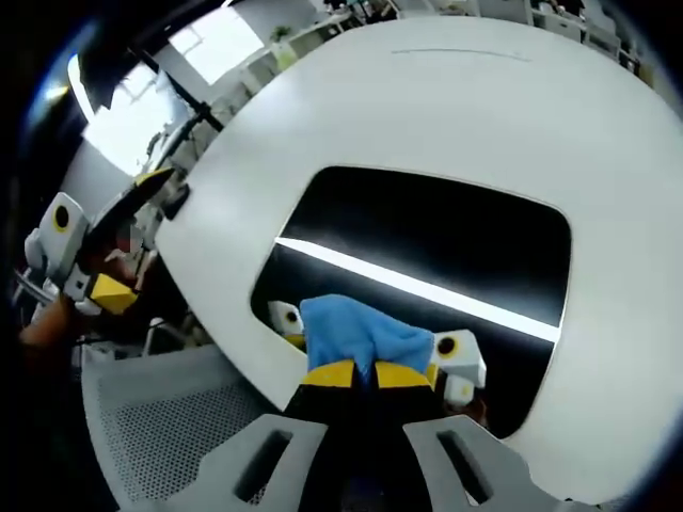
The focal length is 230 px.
Input: How much distance separates the camera from the spot at <328, 281>? Reply in plain English.
Output: 6 in or so.
Input: Is the blue cleaning cloth near <358, 333> less than 3 in out from the lens?
Output: no
Input: What's the range from the camera to the spot at <192, 297>? Reply in plain English.
Output: Estimated at 9 in.
Input: Which would the camera see as farther away: the spot at <197, 204> or the spot at <243, 271>? Reply in plain English.
Output: The spot at <197, 204>.
Input: Looking at this photo, what's the depth of the spot at <354, 316>? Reply in plain English.
Output: Close to 5 in.
Input: Depth of the spot at <276, 309> from the viewer? Reply in plain English.
Output: I'd estimate 7 in.
Input: Is the spot at <190, 363> out past 5 in from the camera?
Output: yes
Input: Distance, the blue cleaning cloth near <358, 333> to the spot at <192, 297>? Reply in plain English.
Output: Straight line: 10 in.
